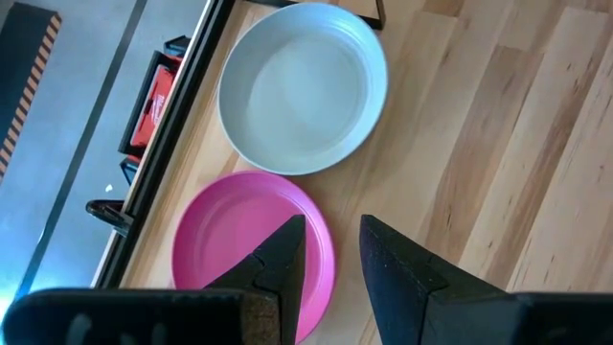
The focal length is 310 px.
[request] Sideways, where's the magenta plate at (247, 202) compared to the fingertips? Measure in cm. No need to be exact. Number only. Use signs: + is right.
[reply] -8
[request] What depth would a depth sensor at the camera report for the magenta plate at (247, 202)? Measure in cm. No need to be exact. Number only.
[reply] 36
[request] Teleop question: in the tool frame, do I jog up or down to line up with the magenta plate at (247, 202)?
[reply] down
